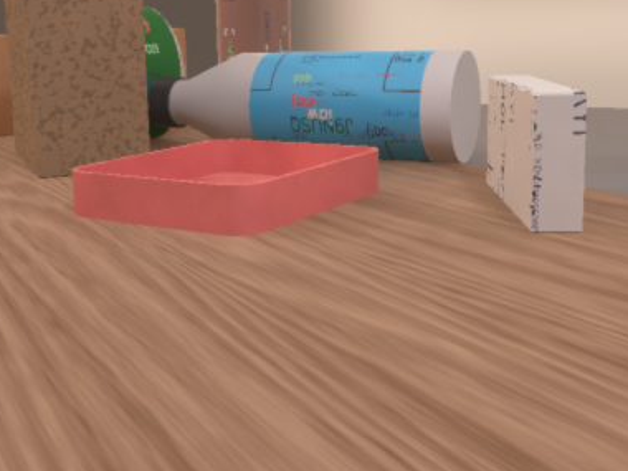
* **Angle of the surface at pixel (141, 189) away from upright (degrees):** 0
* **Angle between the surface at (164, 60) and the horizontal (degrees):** 77
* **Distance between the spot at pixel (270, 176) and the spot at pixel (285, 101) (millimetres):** 61
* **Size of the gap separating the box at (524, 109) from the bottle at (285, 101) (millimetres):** 40
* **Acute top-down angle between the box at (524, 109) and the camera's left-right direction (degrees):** 89
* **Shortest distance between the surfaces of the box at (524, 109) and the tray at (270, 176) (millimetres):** 48
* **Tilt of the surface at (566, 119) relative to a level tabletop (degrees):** 90
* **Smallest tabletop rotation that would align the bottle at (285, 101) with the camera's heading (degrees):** 66
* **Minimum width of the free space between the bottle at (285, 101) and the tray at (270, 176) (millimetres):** 45
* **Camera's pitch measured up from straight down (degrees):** 77
